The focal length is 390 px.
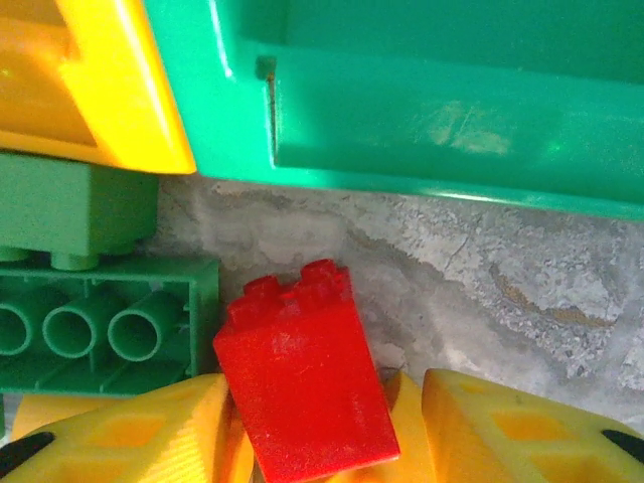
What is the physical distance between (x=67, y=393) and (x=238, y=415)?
0.042 m

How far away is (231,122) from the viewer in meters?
0.064

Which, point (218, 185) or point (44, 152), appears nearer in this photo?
point (44, 152)

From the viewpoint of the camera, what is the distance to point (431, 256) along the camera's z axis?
4.35 inches

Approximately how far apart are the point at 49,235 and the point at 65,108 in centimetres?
2.8

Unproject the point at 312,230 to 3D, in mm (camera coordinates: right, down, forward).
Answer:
(-3, -3, 110)

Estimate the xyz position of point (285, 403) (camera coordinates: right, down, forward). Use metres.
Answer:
(-0.008, 0.035, 0.084)

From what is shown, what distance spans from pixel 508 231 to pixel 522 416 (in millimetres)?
53

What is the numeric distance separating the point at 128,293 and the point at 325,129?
7.4 cm

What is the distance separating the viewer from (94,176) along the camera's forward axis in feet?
0.261

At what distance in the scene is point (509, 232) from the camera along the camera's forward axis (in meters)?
0.109

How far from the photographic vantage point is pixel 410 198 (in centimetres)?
10.8

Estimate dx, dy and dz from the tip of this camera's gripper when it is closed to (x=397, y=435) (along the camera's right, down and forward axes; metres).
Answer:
(0.019, 0.016, 0.010)

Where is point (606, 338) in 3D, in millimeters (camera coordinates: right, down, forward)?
(82, 28, 113)

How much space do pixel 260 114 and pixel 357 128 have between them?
1.6 centimetres

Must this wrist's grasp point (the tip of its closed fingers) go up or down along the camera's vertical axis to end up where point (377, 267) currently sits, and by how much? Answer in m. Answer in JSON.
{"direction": "up", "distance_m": 0.028}

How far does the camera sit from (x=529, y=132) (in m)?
0.064

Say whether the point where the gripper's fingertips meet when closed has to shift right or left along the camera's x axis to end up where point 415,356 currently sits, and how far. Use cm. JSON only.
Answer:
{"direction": "right", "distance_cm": 2.6}

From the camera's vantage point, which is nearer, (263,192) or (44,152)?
(44,152)

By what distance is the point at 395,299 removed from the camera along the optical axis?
0.113 metres

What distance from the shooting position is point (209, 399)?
0.079 meters

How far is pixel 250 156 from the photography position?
0.231 feet

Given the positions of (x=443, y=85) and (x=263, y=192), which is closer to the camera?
(x=443, y=85)

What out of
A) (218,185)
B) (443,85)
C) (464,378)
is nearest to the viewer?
(443,85)

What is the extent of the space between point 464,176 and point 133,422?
75mm

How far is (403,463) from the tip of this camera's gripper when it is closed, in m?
0.033

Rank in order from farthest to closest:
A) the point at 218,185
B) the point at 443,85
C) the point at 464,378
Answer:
the point at 218,185, the point at 464,378, the point at 443,85
